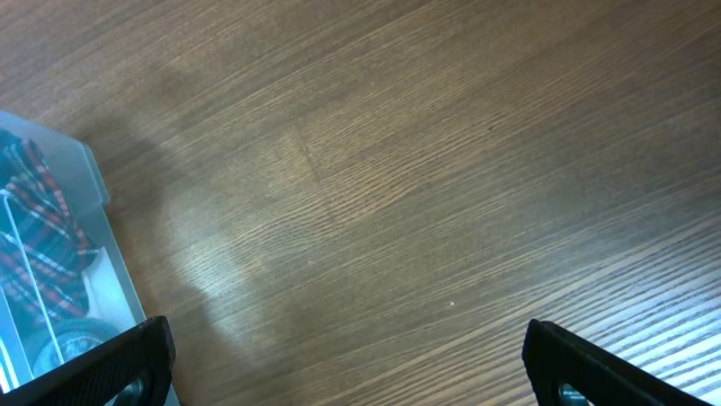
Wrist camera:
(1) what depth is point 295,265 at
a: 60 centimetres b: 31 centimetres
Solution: b
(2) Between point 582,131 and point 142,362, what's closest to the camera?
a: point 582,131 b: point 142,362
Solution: b
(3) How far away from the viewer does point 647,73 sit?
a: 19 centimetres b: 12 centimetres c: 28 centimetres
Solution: c
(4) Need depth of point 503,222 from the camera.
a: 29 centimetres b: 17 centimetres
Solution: a
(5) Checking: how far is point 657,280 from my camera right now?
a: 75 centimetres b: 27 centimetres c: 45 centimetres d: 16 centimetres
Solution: b
